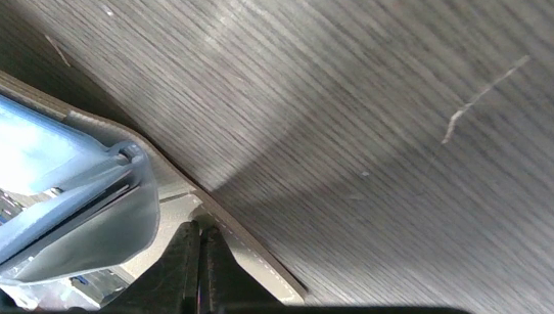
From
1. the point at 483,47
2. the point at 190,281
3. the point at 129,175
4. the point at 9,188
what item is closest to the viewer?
the point at 483,47

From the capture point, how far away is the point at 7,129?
0.11 metres

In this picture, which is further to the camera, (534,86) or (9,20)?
(9,20)

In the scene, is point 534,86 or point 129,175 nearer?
point 534,86

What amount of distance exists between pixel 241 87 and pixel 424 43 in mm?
37

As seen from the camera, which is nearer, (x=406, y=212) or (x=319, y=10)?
(x=319, y=10)

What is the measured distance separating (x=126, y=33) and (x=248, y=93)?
3.0 centimetres

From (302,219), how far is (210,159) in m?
0.03

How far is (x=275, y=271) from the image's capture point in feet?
0.48

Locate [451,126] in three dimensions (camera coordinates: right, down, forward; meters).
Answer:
(0.028, -0.005, 0.079)

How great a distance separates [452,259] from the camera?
0.346 feet

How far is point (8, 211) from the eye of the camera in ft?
0.87

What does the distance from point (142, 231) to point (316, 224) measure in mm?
56

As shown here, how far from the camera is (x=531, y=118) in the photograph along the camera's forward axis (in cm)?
7.2

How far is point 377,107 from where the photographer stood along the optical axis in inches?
3.23

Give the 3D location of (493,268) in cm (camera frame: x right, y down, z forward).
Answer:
(4.6, 2.4, 10.2)

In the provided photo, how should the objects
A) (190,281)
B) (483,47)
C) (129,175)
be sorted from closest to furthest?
1. (483,47)
2. (190,281)
3. (129,175)

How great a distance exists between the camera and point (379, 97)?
80 millimetres

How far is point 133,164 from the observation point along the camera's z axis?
0.407ft

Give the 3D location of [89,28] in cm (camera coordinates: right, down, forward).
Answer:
(-4.3, -3.0, 9.9)

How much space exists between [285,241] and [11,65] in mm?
100

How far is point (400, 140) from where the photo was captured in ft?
0.28
